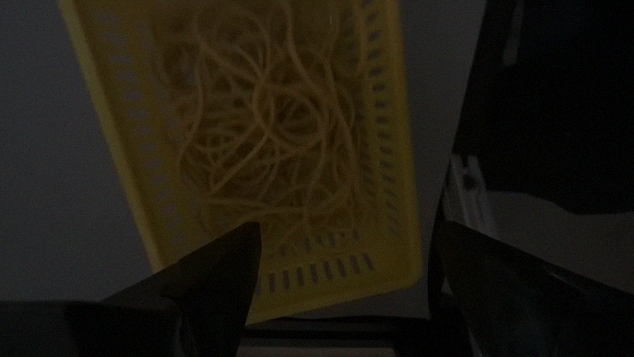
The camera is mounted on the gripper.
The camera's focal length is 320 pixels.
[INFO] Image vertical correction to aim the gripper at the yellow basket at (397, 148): up
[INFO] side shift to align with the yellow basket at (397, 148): 24 millimeters to the right
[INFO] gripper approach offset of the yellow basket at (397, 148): 40 millimeters
